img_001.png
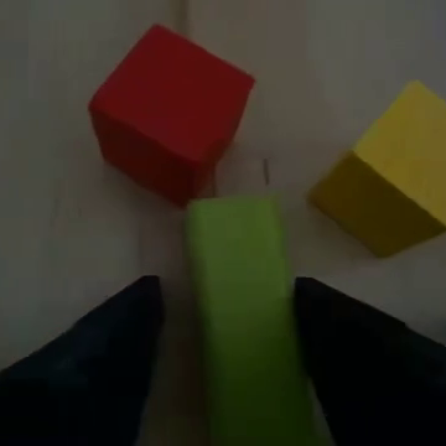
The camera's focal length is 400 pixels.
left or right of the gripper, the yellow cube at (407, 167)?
Right.
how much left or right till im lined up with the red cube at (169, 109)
Left: 15 mm.
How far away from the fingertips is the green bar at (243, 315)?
24 mm.
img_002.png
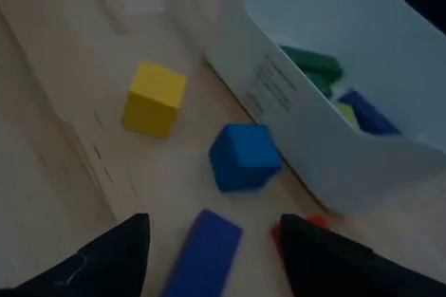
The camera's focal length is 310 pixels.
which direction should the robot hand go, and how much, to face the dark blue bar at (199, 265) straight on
Left: 5 mm, down: 35 mm.
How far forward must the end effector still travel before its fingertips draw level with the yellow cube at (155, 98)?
79 mm.
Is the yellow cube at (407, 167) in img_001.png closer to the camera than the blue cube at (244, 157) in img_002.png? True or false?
True.
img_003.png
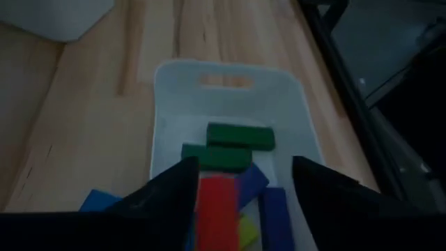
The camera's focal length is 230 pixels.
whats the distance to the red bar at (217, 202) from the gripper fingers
95 mm.
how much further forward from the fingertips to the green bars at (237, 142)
128 mm.
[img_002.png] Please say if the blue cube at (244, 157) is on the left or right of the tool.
Right.
